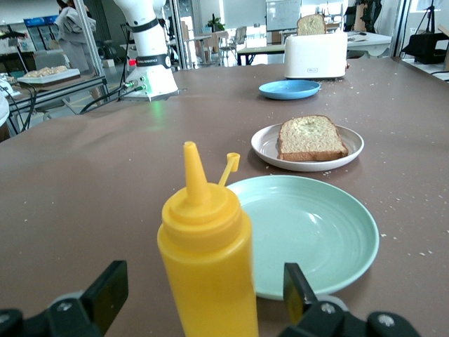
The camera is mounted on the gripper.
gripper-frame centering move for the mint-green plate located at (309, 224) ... Right by 11.3 centimeters, down by 2.5 centimeters
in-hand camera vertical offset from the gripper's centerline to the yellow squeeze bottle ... Up by 3.4 centimeters
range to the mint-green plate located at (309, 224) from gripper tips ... 19.8 centimeters
